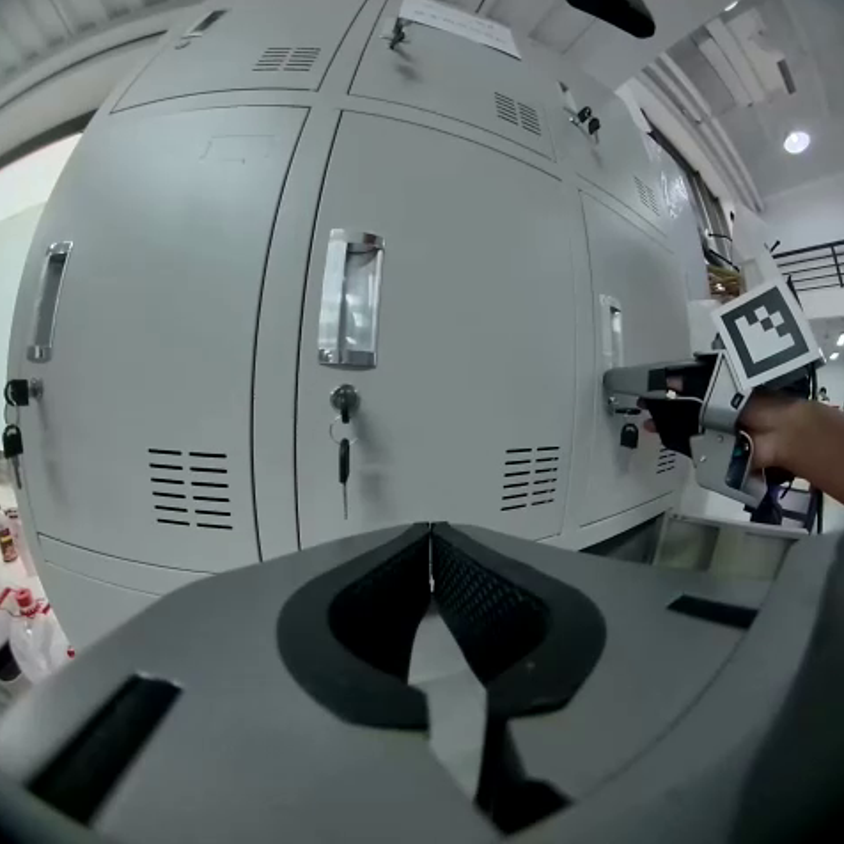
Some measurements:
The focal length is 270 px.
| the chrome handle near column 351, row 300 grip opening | 4.2 cm |
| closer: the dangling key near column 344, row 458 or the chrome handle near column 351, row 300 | the dangling key |
